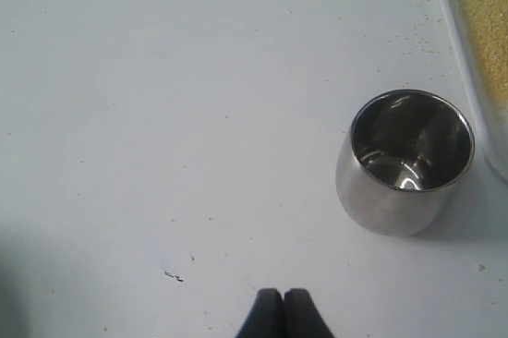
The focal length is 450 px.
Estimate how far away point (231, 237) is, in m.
0.31
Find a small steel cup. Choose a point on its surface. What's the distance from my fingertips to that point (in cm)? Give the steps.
Where the fingertips would meet: at (281, 322), depth ≈ 12.0 cm
Small steel cup: at (407, 152), depth ≈ 30.6 cm
Forward = object depth - fingertip depth = 30.6 - 12.0 = 18.6 cm
Right of the fingertips ≈ 8.7 cm
Down from the fingertips ≈ -6.4 cm
Straight-line distance = √(forward² + right² + down²) = √(18.6² + 8.7² + (-6.4)²) = 21.5 cm
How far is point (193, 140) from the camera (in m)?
0.34
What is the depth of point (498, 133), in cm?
34.0
